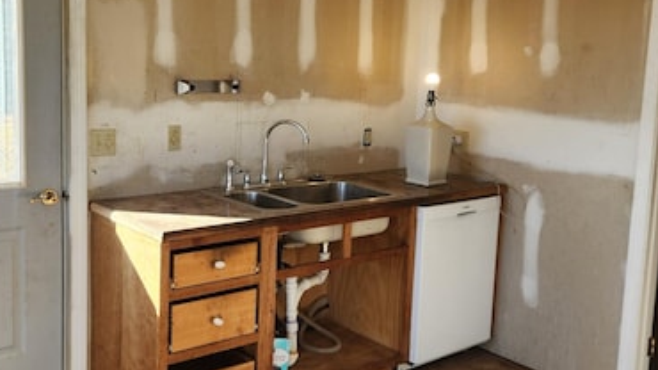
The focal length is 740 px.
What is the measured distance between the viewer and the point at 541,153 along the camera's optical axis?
3688mm

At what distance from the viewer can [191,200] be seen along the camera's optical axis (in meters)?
3.07

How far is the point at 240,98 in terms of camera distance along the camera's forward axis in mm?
3377

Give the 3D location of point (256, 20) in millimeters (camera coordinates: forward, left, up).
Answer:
(3366, 332, 756)

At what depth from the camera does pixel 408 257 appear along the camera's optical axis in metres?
3.45

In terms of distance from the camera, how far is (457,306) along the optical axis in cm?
370

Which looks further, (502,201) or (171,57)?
(502,201)

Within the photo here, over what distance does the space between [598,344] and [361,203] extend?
1.31m

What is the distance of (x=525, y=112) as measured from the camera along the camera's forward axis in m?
3.73

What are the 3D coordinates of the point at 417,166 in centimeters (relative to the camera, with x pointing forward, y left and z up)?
(370, -43, 9)

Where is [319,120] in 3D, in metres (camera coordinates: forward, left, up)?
(3.72, 0.05, 0.33)

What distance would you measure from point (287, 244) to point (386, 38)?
143 cm

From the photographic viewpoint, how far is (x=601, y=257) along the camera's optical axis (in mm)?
3534

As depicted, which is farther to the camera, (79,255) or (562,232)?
(562,232)

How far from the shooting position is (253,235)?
283 centimetres

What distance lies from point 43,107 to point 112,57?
34cm

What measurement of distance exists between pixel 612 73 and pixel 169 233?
2.09m

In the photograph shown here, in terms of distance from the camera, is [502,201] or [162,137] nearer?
[162,137]

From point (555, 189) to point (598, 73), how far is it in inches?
22.7

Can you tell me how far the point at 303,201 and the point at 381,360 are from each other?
812mm

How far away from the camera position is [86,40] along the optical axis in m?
2.82
